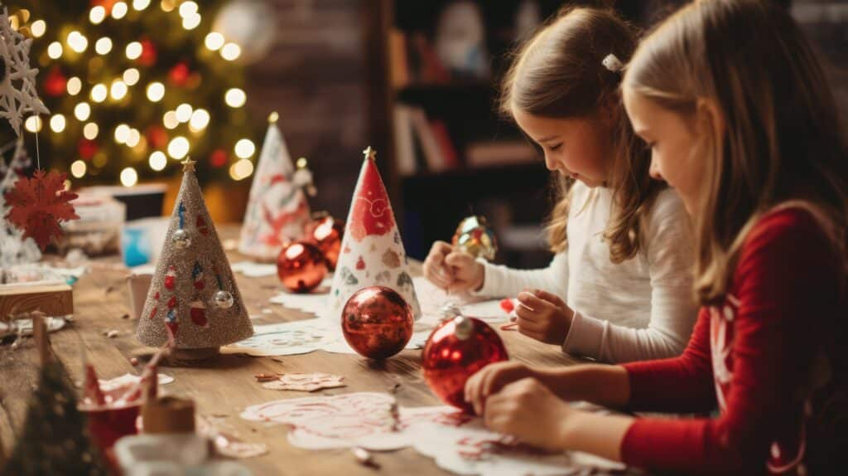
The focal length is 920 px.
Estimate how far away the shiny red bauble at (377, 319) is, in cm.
128.4
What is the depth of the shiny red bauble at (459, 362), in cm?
106.1
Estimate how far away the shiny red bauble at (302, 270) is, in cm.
181.6
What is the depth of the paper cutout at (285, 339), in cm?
144.0
